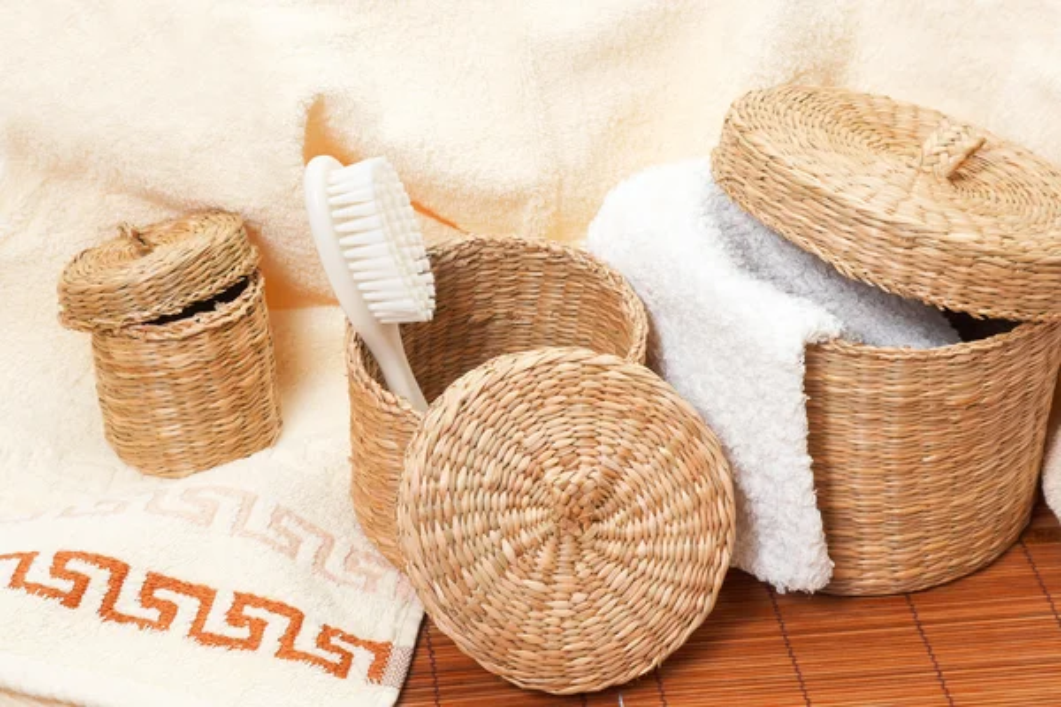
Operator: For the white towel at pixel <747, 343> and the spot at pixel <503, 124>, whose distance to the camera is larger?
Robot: the spot at pixel <503, 124>
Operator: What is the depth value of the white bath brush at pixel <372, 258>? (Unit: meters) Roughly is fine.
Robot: 1.02 meters
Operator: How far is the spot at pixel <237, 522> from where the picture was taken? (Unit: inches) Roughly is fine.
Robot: 42 inches
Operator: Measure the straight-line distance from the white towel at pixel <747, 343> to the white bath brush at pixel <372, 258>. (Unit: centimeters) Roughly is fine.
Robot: 20 centimeters
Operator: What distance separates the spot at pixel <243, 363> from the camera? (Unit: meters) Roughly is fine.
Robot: 1.12 meters
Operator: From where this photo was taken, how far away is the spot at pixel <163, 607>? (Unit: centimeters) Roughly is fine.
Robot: 102 centimeters
